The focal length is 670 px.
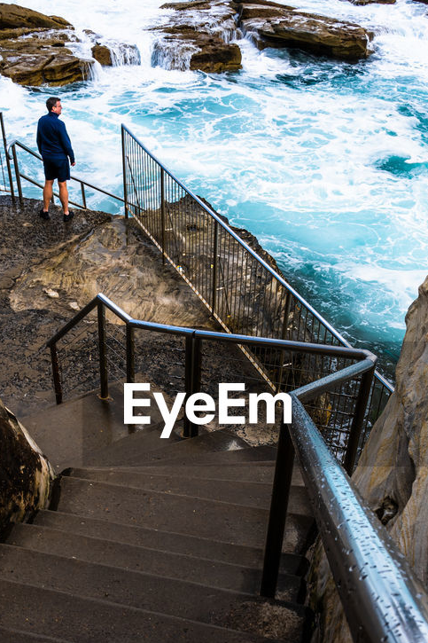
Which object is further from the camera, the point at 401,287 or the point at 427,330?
the point at 401,287

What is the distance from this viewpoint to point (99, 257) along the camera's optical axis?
9.32 m

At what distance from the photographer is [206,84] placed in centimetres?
2216

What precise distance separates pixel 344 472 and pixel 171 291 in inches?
291

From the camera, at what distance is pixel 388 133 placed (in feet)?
62.6

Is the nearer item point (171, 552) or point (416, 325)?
point (171, 552)

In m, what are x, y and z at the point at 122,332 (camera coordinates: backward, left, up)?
(-8.17, 1.11, -0.14)

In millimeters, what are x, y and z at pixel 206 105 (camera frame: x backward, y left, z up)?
(-20652, 253, 6278)

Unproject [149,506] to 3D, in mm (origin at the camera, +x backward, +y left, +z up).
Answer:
(-4131, 410, -1175)

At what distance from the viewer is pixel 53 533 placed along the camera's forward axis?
360 cm

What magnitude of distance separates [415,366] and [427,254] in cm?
1078

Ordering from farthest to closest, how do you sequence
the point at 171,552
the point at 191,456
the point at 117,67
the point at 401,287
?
the point at 117,67
the point at 401,287
the point at 191,456
the point at 171,552

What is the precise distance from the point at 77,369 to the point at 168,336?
133cm

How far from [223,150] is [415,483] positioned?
52.6ft

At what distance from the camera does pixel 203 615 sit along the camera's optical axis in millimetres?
2843

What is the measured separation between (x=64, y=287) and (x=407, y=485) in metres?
6.80

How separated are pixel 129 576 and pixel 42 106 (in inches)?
723

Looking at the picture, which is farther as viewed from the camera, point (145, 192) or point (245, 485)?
point (145, 192)

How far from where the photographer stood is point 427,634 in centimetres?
81

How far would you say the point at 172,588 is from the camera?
119 inches

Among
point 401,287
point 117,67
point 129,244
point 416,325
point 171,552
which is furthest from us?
point 117,67

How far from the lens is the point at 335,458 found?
1.79 m

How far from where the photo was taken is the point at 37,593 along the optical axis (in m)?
2.86
